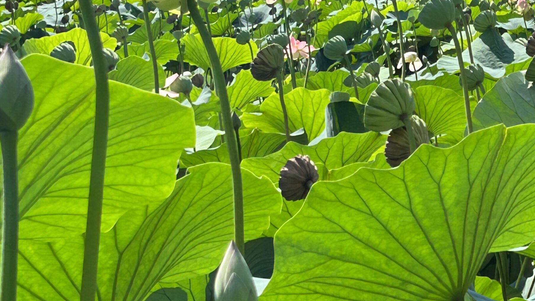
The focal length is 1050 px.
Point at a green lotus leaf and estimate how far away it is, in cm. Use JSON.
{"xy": [71, 149], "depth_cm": 115.2}
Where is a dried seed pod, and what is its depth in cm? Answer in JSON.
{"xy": [297, 177], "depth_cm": 152.8}
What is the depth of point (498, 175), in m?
1.265
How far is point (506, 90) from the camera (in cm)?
206.8
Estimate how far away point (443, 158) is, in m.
1.202
